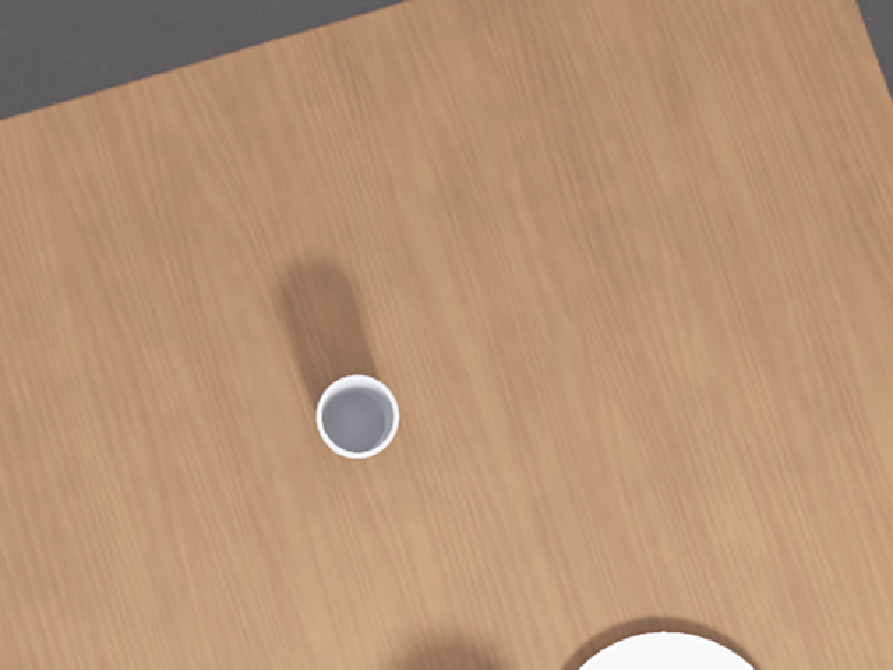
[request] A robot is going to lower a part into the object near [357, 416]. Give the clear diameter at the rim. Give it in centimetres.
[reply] 4.3 cm
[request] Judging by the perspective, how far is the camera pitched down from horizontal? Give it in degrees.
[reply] 82°
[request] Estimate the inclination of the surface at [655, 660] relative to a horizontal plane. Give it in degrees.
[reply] 14°
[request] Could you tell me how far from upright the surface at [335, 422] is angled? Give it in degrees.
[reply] 90°
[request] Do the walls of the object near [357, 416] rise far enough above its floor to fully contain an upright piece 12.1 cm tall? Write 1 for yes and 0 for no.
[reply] 0
